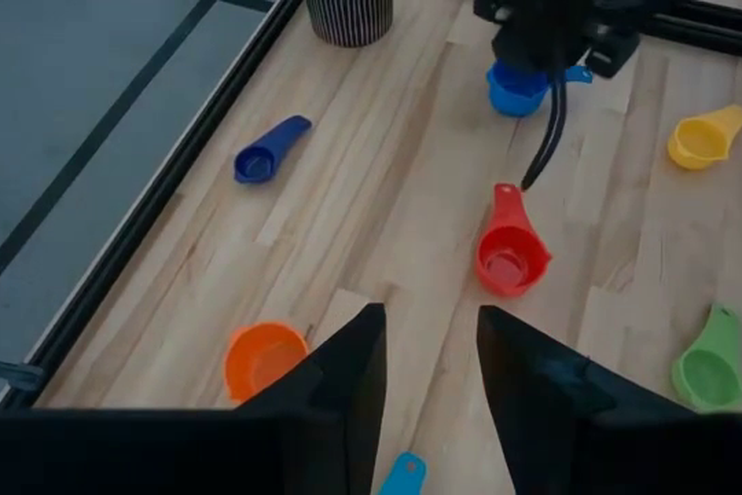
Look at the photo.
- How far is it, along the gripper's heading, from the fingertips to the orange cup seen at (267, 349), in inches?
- 11.8 inches.
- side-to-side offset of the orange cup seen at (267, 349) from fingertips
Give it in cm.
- Left 14.6 centimeters.
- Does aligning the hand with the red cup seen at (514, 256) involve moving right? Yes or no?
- Yes.
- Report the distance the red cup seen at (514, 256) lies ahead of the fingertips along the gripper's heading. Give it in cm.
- 38.3 centimeters.
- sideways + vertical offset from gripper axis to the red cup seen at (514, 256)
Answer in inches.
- Right 4.8 inches / down 4.9 inches.
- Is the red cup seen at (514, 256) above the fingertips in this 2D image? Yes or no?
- Yes.
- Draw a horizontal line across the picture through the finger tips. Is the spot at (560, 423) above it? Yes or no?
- No.
